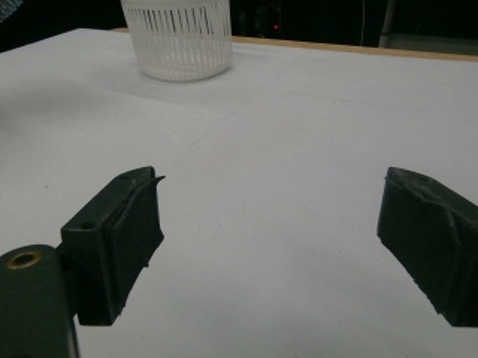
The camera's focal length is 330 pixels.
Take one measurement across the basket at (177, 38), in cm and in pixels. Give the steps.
Actual size ≈ 11.7 cm
Opposite edges: (132, 41), (230, 41)
Size in the image = 230 − 132 = 98 px
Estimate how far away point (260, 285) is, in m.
0.16
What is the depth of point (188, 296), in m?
0.16
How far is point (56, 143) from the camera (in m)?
0.29
